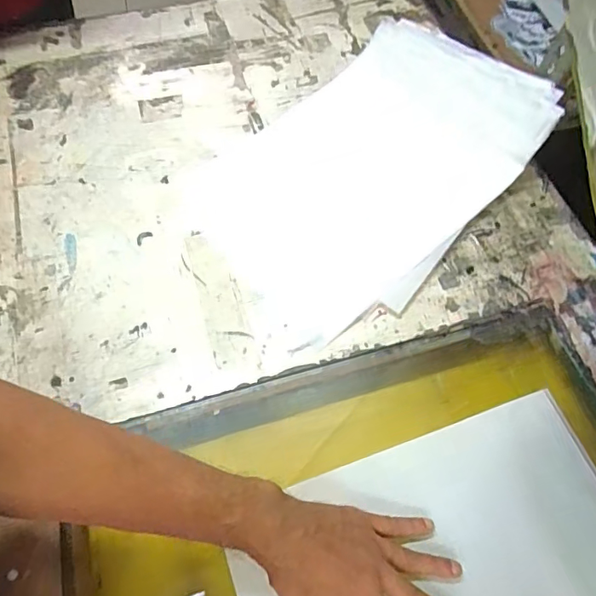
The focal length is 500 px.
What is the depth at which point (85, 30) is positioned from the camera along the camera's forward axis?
2.438 ft

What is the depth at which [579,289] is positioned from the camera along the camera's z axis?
563 mm

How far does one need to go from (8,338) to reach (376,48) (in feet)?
1.951

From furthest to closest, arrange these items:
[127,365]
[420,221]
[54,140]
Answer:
[54,140], [420,221], [127,365]

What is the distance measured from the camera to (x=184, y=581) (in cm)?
47.1

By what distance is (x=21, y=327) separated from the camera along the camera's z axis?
0.528 m

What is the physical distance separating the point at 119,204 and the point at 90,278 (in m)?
0.102

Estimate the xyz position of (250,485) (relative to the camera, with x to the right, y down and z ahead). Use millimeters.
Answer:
(-37, 145, 387)

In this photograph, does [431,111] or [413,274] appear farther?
[431,111]

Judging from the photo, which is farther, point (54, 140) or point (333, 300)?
point (54, 140)

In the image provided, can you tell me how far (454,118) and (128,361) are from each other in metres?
0.473

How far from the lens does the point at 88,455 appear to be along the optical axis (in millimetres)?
334

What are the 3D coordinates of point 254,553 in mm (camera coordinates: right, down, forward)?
(-33, 190, 373)

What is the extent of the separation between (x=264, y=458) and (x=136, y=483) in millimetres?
180

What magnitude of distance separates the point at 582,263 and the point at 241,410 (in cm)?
42.5

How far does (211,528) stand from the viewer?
362 millimetres

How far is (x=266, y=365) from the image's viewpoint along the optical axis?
52.0cm

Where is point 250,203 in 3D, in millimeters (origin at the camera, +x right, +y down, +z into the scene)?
(-58, -115, 615)

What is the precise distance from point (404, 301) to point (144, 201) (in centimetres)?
33.2

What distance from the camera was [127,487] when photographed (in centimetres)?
34.1

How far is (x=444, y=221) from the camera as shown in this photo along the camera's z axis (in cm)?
58.1

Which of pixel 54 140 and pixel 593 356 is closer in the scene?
pixel 593 356

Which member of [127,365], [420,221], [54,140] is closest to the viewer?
[127,365]
